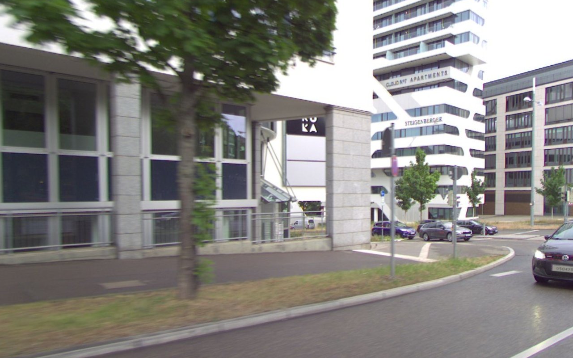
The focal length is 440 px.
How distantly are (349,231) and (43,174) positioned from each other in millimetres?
9902

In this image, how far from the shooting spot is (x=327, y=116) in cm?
1612

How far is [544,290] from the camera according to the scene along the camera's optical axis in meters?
8.17

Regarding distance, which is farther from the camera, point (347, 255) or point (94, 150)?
point (347, 255)

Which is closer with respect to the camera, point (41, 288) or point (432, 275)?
point (41, 288)

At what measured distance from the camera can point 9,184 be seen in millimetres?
11498

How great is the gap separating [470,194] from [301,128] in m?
40.2

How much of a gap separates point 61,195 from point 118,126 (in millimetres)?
2744

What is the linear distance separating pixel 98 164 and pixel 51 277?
4.88 m

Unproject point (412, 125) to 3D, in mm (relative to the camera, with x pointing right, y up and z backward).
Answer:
(20492, 8337, -71708)

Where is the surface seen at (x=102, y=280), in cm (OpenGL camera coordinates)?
(-347, -184, -845)

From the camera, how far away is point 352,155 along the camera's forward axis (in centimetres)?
1649

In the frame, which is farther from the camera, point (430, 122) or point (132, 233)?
point (430, 122)

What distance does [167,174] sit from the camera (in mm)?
14102

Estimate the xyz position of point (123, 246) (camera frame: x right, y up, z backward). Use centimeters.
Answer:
(-404, -161, -1114)

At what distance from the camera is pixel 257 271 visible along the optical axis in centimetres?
1007

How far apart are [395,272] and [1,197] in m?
9.64

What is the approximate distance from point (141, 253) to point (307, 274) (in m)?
4.62

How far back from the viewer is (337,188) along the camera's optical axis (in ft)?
52.4

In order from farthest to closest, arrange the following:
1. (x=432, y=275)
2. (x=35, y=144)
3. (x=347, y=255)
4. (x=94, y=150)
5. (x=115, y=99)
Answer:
(x=347, y=255), (x=94, y=150), (x=35, y=144), (x=115, y=99), (x=432, y=275)

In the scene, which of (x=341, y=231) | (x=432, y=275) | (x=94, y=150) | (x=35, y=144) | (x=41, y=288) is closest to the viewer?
(x=41, y=288)

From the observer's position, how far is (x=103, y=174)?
12.9 metres

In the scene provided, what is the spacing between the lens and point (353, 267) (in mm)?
10556
